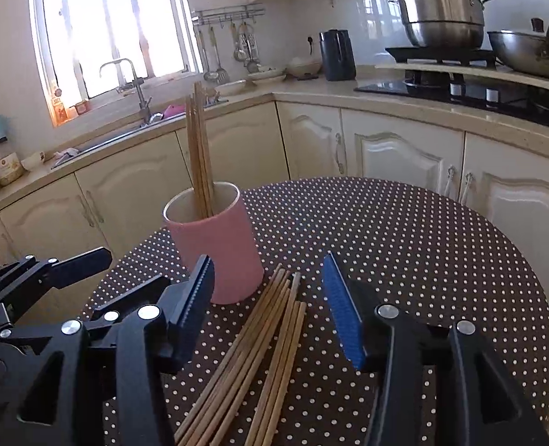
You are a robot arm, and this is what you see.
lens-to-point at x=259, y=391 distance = 189 mm.
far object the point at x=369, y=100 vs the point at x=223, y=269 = The point at x=369, y=100.
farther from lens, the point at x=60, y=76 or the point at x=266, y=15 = The point at x=266, y=15.
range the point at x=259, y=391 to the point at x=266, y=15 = 1747 mm.
